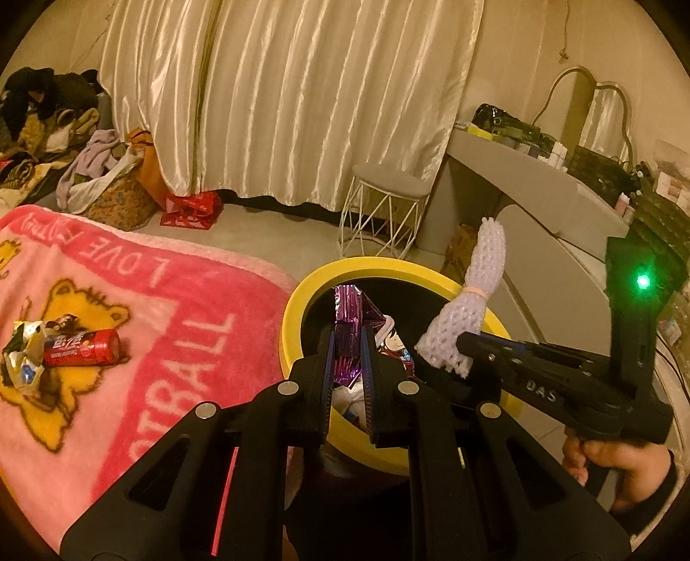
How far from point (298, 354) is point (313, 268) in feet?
3.264

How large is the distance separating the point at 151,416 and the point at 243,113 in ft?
4.398

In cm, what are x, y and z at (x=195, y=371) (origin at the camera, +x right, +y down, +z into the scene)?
(-13.0, 8.3, 19.2)

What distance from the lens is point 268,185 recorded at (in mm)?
1320

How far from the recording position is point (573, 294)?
384mm

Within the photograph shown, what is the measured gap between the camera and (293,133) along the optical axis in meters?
1.138

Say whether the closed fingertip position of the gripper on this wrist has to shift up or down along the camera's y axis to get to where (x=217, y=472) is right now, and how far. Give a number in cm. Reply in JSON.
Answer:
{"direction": "down", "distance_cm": 1.9}

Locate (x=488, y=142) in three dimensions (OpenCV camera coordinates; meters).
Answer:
(0.529, -0.488, 0.787)

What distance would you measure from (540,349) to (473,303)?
0.073 metres

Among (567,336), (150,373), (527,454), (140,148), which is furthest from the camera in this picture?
(140,148)

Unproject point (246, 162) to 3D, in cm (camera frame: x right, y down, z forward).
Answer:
(-50.9, -58.2, 122.3)

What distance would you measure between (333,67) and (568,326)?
1300mm

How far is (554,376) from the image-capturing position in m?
0.097

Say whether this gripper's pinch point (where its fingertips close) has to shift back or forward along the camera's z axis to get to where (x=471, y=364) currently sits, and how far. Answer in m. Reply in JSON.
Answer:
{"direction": "forward", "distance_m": 0.065}

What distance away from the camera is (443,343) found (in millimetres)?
201

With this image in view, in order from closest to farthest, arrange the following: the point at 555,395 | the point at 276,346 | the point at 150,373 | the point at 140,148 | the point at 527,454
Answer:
the point at 527,454 → the point at 555,395 → the point at 150,373 → the point at 276,346 → the point at 140,148

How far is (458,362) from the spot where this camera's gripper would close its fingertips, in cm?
12.4

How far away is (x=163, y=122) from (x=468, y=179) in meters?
1.621

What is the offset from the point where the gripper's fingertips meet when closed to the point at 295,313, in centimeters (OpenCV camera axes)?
(-4.6, 0.1, 11.4)

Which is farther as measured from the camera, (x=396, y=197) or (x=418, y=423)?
(x=396, y=197)

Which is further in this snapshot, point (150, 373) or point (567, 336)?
point (567, 336)

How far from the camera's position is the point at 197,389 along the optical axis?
0.593 feet

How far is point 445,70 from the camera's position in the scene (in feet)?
2.963

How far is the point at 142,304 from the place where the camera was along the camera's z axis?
0.231m

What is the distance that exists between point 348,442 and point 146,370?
17.7 cm

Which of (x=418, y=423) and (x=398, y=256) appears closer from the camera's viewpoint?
(x=418, y=423)

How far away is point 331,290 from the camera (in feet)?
1.002
